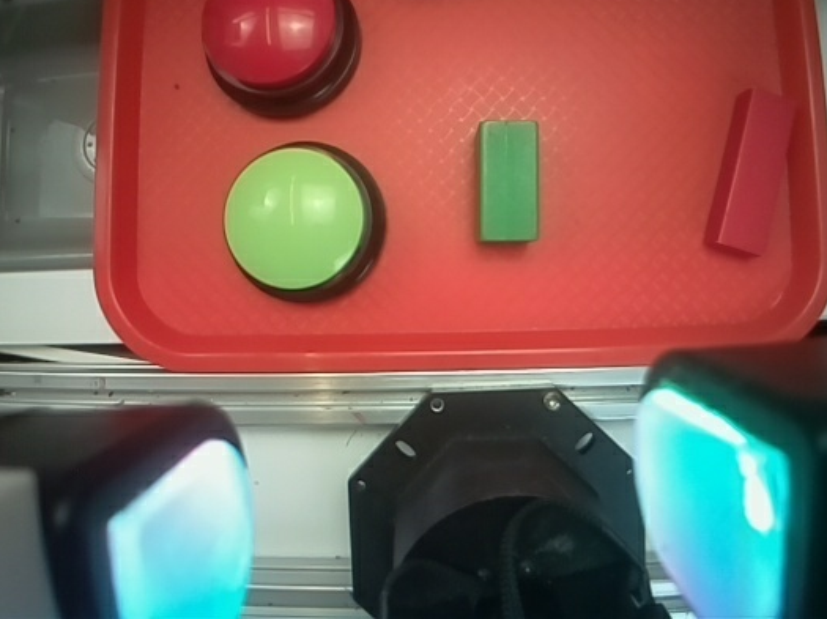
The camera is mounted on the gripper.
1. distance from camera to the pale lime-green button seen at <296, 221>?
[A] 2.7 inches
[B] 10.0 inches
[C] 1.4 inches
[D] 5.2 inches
[B]
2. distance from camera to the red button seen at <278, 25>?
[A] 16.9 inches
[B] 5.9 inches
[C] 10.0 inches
[C]
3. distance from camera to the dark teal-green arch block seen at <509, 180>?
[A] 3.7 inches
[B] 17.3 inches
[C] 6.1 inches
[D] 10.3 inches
[D]
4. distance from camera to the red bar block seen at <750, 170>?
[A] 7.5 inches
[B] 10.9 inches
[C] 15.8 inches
[B]
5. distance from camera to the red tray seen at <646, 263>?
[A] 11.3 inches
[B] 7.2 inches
[A]
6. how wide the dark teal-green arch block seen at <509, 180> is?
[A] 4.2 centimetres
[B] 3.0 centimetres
[B]
